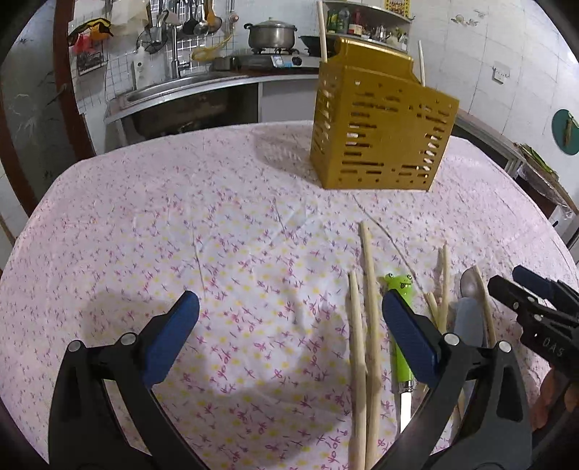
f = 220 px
Q1. how far is it point 158,73 to point 186,108
Report lengths in centimetres.
A1. 51.8 cm

Q2. Find the depth of point 182,358. Report lengths in centimetres.
A2. 10.9 cm

Q3. Out of point 186,108 and point 158,177, which is closer in?
A3. point 158,177

Q4. distance point 182,358 and point 232,210
Report lengths in centimetres.
A4. 13.1 cm

